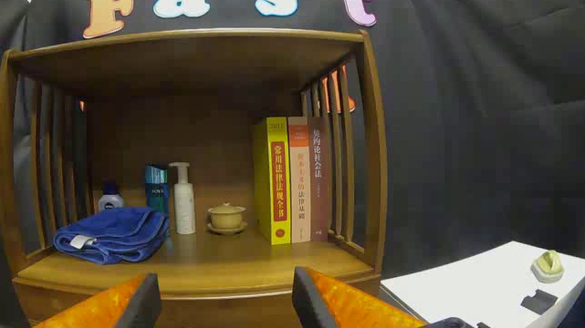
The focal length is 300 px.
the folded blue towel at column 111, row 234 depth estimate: 0.43 m.
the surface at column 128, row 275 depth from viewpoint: 0.37 m.
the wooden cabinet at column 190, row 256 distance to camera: 0.49 m.
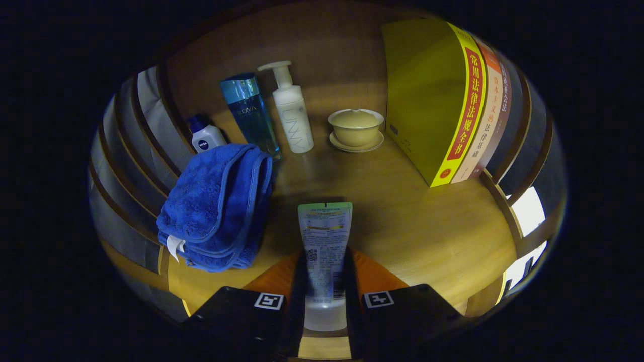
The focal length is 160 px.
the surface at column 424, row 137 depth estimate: 0.18 m.
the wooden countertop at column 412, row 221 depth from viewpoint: 0.17 m.
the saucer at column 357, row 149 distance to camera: 0.25 m.
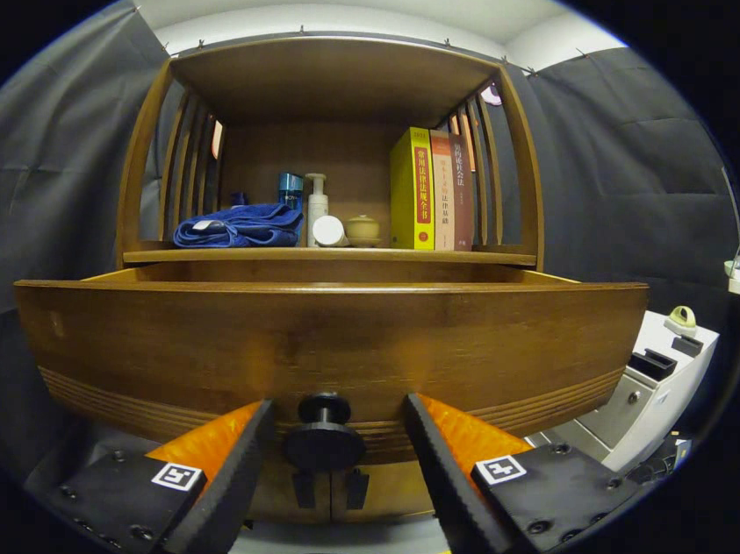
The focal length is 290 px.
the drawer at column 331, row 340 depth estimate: 0.14 m.
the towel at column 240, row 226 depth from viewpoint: 0.37 m.
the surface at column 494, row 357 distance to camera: 0.16 m.
